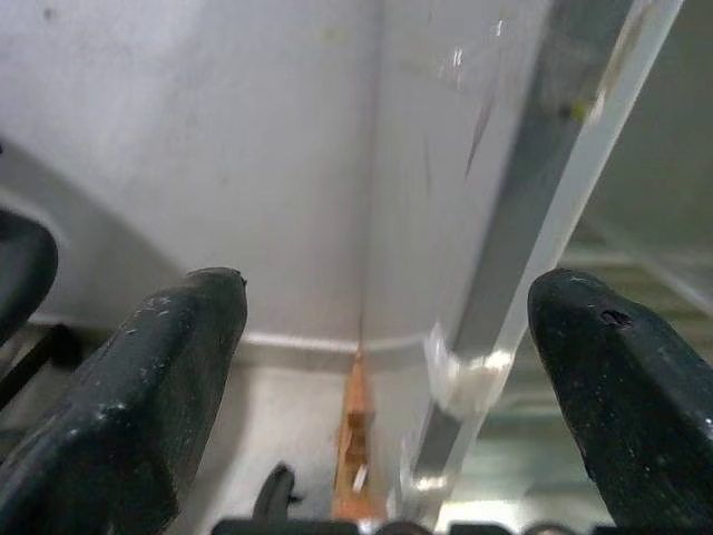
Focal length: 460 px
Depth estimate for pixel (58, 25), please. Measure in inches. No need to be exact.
22in
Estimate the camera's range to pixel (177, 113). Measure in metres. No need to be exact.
0.62m
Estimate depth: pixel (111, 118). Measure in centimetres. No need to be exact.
64cm
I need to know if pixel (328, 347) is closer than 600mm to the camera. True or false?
False
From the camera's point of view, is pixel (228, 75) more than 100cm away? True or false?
False
